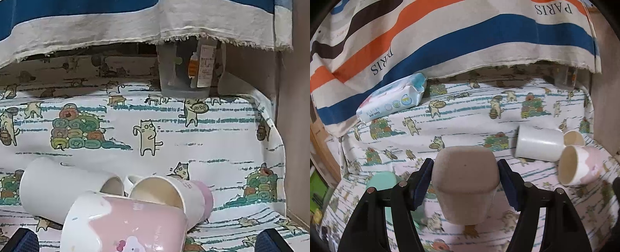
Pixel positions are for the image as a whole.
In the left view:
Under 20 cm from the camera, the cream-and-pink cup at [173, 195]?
no
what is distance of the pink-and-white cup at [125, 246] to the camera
17.4 cm
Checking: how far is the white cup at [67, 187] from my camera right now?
27.6 cm
